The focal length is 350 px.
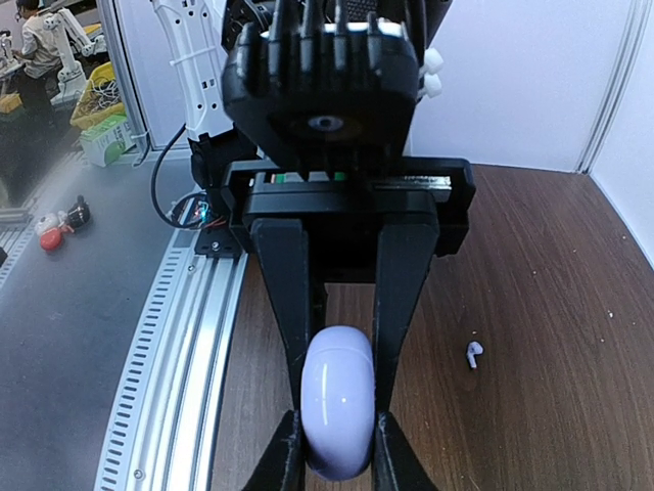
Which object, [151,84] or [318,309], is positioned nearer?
[318,309]

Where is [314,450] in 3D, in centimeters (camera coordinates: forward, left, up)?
(7.8, 0.5, -5.3)

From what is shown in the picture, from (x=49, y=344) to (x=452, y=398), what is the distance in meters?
0.52

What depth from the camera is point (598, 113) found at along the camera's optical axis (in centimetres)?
57.6

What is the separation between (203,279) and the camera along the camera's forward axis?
43.8cm

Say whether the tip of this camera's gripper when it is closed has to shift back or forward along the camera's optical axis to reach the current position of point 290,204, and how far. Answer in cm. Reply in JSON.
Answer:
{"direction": "forward", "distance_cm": 3.0}

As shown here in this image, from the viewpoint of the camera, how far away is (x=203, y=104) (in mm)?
376

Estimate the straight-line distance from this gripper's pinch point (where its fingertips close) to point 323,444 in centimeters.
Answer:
1.7

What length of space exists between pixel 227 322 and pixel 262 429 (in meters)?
0.14

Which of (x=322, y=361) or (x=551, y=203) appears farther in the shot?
(x=551, y=203)

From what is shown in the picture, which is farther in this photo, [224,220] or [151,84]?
[151,84]

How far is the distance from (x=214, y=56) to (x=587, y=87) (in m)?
0.71

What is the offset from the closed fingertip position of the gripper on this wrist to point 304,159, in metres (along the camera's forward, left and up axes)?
(0.009, 0.010, 0.080)

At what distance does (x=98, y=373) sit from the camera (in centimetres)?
33.4

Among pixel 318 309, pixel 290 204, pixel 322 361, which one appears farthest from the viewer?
pixel 318 309

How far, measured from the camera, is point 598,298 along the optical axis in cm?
40.8

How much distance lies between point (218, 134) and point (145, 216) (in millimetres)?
232

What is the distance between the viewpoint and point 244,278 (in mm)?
442

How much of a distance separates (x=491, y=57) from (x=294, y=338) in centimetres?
62.9

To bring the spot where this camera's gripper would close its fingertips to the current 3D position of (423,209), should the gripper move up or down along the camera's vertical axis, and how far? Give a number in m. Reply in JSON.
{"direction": "up", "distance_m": 0.066}

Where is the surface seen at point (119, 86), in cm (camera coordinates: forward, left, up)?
(55.3, 42.5, 31.3)

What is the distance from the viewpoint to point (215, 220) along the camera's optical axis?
495 mm

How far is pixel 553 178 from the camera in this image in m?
0.61

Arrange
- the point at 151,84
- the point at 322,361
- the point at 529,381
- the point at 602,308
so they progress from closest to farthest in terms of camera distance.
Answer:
the point at 322,361 < the point at 529,381 < the point at 602,308 < the point at 151,84

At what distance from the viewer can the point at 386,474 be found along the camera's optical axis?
2.59 inches

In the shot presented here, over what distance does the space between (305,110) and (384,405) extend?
0.10m

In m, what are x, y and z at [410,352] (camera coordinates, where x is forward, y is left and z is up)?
(0.370, -0.088, -0.122)
